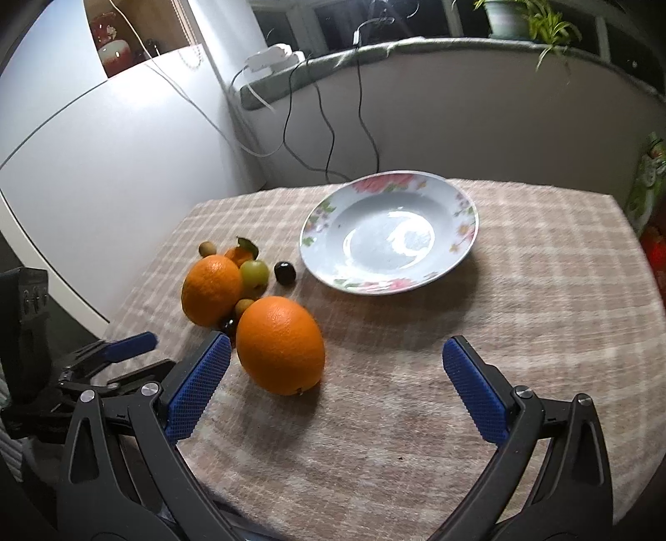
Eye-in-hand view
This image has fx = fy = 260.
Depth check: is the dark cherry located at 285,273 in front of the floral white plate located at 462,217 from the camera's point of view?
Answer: No.
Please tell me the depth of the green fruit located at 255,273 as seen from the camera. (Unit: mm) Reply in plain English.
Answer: I'd say 263 mm.
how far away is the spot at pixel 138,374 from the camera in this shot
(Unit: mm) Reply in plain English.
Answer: Roughly 107 mm.
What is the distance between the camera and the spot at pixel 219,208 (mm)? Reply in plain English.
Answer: I'd estimate 458 mm.
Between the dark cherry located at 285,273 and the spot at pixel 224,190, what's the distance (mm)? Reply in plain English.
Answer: Just about 496 mm.
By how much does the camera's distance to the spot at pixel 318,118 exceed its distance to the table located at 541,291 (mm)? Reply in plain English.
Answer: My estimate is 383 mm.
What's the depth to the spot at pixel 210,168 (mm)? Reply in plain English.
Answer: Around 579 mm.
